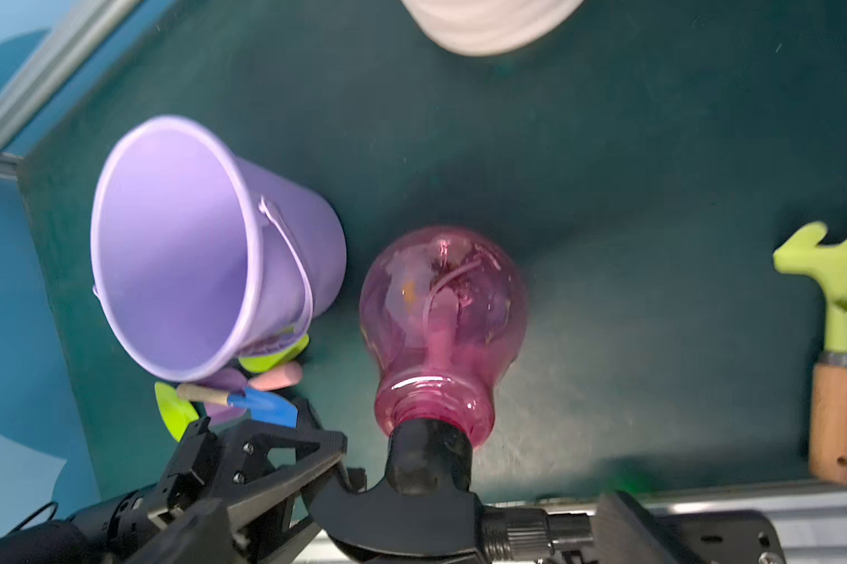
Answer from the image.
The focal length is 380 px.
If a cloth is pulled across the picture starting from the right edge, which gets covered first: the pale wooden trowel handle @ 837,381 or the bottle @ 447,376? The pale wooden trowel handle
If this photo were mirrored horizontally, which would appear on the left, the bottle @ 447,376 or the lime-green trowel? The lime-green trowel
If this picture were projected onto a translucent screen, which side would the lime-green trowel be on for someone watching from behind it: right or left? Left
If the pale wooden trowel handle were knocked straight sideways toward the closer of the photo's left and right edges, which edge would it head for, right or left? Right
